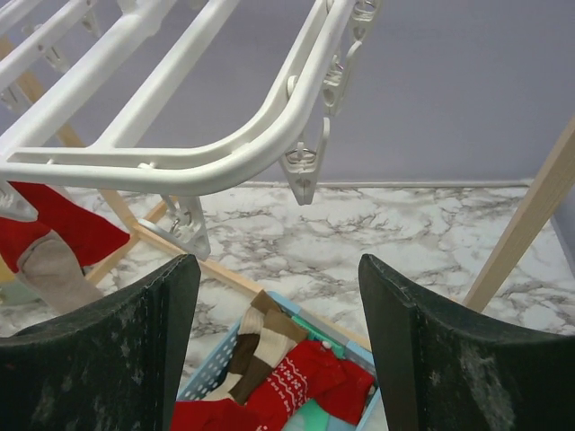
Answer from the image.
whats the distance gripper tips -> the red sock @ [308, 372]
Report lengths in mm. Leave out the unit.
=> 377
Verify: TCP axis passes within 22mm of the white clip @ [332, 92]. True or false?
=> False.
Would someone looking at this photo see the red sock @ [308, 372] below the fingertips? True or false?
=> True.
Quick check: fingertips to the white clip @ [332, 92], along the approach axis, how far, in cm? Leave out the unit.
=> 11.4
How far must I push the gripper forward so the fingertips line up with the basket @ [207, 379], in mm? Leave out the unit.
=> 63
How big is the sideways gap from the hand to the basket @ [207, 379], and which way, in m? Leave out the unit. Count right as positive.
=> -0.110
